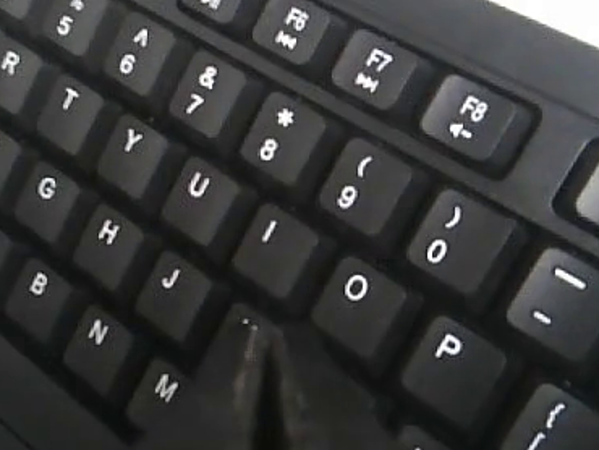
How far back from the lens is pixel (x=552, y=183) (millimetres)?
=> 136
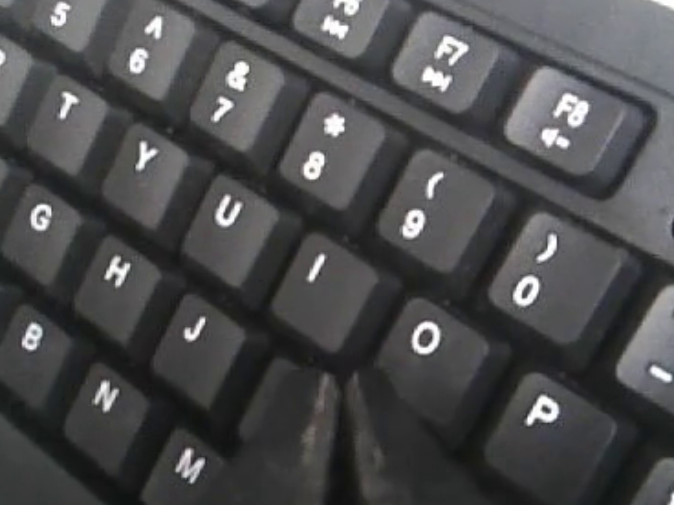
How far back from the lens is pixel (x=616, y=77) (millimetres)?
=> 122
